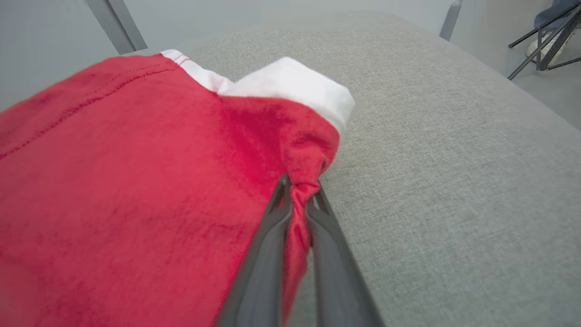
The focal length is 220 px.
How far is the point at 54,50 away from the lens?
51.6cm

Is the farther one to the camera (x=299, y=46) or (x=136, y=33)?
(x=136, y=33)

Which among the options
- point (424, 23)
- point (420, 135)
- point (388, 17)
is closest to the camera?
point (420, 135)

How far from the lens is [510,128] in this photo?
165 mm

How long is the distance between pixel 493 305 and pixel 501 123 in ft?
0.450

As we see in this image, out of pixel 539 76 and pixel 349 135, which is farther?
pixel 539 76

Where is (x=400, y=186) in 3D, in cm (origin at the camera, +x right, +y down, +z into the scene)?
(6.9, 1.5, 14.0)

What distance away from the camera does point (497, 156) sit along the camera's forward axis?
14.9cm

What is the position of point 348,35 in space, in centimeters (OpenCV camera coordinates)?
(7.4, -16.2, 28.3)

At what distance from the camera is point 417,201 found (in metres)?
0.134

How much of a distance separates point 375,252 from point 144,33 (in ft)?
2.309

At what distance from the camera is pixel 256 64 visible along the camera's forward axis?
241 mm

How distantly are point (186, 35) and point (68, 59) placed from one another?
0.989 feet

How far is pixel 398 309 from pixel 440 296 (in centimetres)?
2.2

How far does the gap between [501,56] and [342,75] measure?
131.3cm

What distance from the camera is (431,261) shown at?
11.4 centimetres

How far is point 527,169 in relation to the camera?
0.462 ft

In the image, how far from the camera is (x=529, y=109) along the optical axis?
17.8 centimetres

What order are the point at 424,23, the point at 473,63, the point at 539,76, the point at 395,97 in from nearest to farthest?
the point at 395,97 → the point at 473,63 → the point at 424,23 → the point at 539,76

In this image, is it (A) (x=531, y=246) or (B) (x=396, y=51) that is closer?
(A) (x=531, y=246)

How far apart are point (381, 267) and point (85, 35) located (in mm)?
766

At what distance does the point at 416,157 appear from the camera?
6.03 inches

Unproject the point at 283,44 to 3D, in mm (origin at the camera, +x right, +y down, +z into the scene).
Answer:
(-7, -144, 272)
